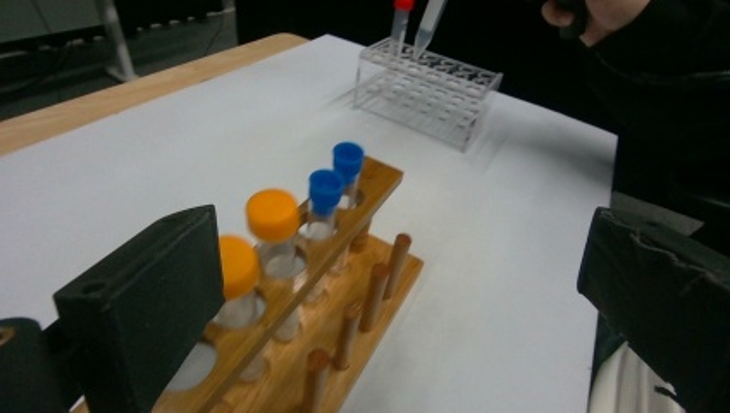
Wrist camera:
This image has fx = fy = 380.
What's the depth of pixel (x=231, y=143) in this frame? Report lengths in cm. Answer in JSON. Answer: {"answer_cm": 39.2}
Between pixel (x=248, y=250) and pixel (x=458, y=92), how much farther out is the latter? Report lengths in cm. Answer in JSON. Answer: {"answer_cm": 28.1}
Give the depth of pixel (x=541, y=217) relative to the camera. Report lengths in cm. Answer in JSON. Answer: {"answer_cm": 36.5}
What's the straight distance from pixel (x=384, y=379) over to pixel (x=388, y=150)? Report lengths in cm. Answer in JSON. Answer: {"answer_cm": 25.6}
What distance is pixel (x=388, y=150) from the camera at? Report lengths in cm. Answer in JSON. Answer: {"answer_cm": 42.0}
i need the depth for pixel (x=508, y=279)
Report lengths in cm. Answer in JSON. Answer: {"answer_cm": 30.2}
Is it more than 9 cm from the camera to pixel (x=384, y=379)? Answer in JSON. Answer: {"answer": true}
